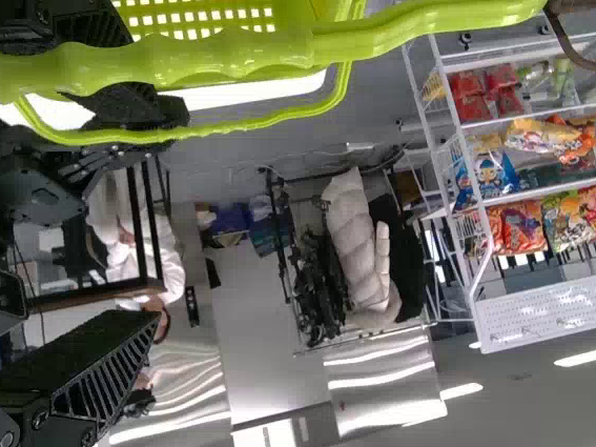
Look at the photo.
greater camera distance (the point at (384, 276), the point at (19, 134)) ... the point at (384, 276)
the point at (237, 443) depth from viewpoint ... 3.6 m
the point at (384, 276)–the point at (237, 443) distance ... 1.9 m
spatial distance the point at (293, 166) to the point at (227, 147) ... 0.8 m
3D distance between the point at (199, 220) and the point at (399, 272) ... 2.0 m
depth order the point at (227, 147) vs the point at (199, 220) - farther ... the point at (199, 220)
